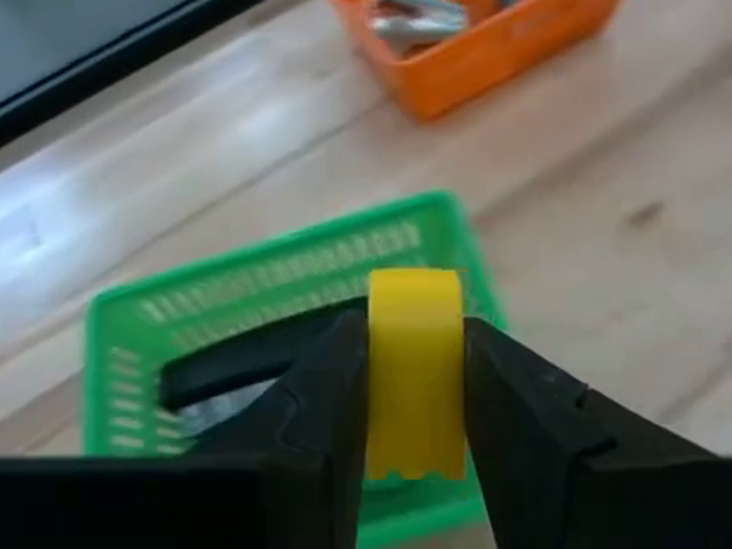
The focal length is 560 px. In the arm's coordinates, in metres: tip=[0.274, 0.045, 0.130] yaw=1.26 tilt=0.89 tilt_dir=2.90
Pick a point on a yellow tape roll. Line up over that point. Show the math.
Yellow tape roll: pixel (414, 357)
Spot straight below the gripper: (414, 340)
Offset right in the image ≈ -0.001 m
Offset up in the image ≈ -0.008 m
Image right, in the arm's axes = (cos(yaw), sin(yaw)) = (cos(1.26), sin(1.26)) = (0.306, 0.952)
Image up, in the arm's axes = (-sin(yaw), cos(yaw)) = (-0.952, 0.306)
Move = offset right × image right + offset up × image up = -0.001 × (0.306, 0.952) + (-0.008) × (-0.952, 0.306) = (0.007, -0.003) m
New position = tip + move = (0.274, 0.045) + (0.007, -0.003) = (0.281, 0.042) m
Distance to move = √(0.007² + (-0.003)²) = 0.008 m
Lined up before moving (within 0.02 m)? 0.008 < 0.02, so yes
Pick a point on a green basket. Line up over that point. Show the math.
Green basket: pixel (307, 300)
Spot straight below the gripper: (414, 340)
Offset right in the image ≈ -0.045 m
Offset up in the image ≈ 0.060 m
Image right, in the arm's axes = (cos(yaw), sin(yaw)) = (cos(1.26), sin(1.26)) = (0.306, 0.952)
Image up, in the arm's axes = (-sin(yaw), cos(yaw)) = (-0.952, 0.306)
Move = offset right × image right + offset up × image up = -0.045 × (0.306, 0.952) + 0.060 × (-0.952, 0.306) = (-0.071, -0.024) m
New position = tip + move = (0.274, 0.045) + (-0.071, -0.024) = (0.203, 0.021) m
Distance to move = √((-0.071)² + (-0.024)²) = 0.075 m
Lined up before moving (within 0.02 m)? 0.075 ≥ 0.02, so no
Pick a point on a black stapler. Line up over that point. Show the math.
Black stapler: pixel (217, 380)
Spot straight below the gripper: (414, 340)
Offset right in the image ≈ -0.077 m
Offset up in the image ≈ 0.026 m, after correcting for the viewing angle (in raw pixels, the point is below the landing spot)
Image right, in the arm's axes = (cos(yaw), sin(yaw)) = (cos(1.26), sin(1.26)) = (0.306, 0.952)
Image up, in the arm's axes = (-sin(yaw), cos(yaw)) = (-0.952, 0.306)
Move = offset right × image right + offset up × image up = -0.077 × (0.306, 0.952) + 0.026 × (-0.952, 0.306) = (-0.048, -0.065) m
New position = tip + move = (0.274, 0.045) + (-0.048, -0.065) = (0.226, -0.020) m
Distance to move = √((-0.048)² + (-0.065)²) = 0.081 m
Lined up before moving (within 0.02 m)? 0.081 ≥ 0.02, so no
